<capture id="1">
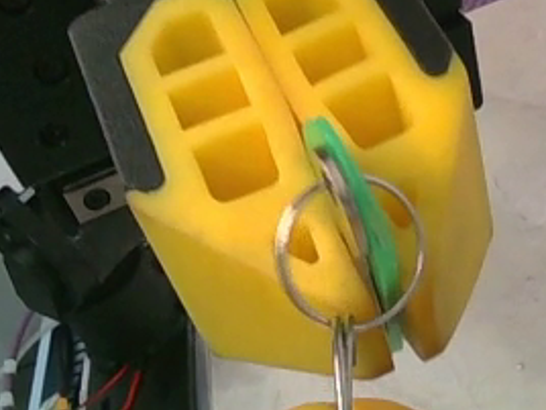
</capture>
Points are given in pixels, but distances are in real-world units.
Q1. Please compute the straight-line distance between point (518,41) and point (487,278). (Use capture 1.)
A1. 0.256 meters

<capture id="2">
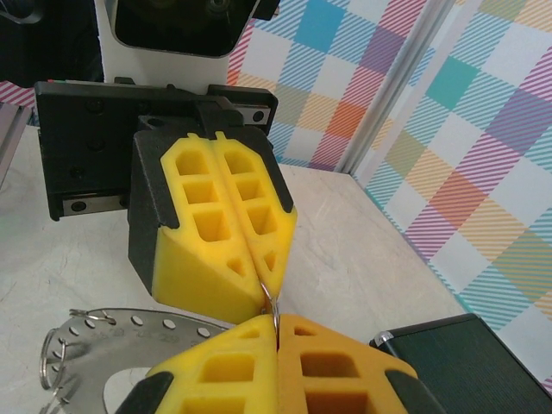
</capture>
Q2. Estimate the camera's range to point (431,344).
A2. 0.404 meters

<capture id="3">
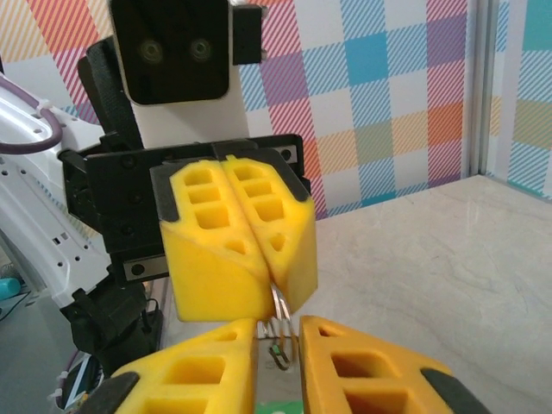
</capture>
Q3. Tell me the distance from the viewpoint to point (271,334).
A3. 0.091 meters

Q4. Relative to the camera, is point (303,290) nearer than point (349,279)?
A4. Yes

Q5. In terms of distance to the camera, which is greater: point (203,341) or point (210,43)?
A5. Point (210,43)

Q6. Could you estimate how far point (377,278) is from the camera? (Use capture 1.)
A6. 0.096 meters

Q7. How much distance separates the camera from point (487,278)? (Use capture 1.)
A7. 0.473 meters

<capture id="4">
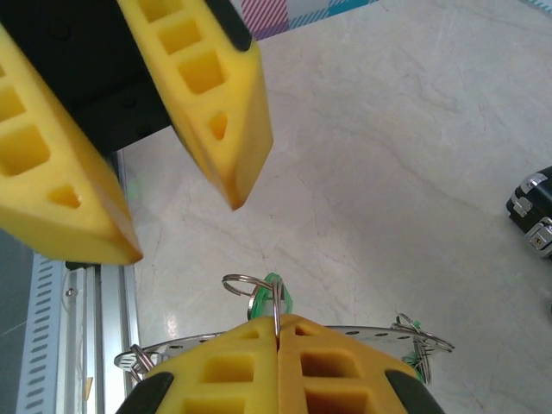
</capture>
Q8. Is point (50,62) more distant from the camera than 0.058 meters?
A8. Yes

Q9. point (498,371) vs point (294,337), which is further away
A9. Point (498,371)

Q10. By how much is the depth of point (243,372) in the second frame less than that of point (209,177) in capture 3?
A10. 0.054 meters

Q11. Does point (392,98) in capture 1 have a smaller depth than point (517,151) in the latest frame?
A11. Yes

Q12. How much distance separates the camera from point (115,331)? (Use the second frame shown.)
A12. 0.137 meters

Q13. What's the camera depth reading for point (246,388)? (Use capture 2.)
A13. 0.060 meters

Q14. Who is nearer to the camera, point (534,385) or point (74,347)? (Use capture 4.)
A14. Point (534,385)

